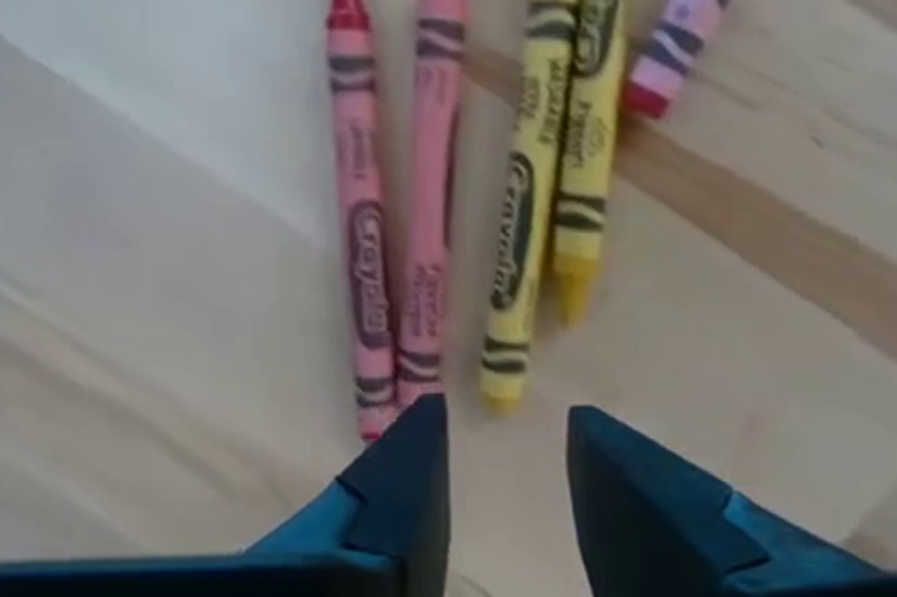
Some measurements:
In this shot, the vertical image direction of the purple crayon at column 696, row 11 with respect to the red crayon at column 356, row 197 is up.
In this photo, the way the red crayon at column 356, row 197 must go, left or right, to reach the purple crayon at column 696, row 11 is right.
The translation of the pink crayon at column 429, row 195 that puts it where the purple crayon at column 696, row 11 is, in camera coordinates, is 0.046 m to the right, 0.029 m up and 0.014 m back.
